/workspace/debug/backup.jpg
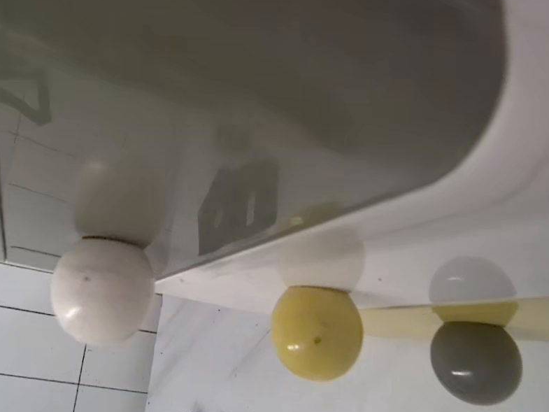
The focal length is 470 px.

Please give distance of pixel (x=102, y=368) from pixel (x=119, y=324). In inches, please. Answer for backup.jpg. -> 23
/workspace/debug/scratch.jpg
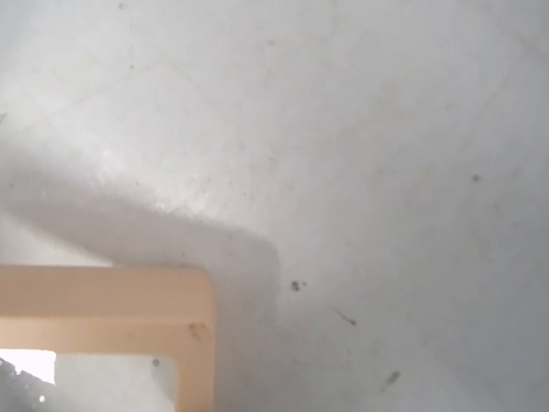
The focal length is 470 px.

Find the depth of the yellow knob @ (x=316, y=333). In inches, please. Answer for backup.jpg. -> 6
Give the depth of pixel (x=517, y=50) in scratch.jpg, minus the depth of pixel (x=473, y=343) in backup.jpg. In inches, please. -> -4
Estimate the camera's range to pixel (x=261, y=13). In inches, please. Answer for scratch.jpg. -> 3
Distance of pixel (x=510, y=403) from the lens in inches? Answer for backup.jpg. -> 8
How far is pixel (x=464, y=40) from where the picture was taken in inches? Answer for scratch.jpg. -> 3
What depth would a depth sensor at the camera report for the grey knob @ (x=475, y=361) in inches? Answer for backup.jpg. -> 7
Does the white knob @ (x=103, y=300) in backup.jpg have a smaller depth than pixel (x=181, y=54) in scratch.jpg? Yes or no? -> No.
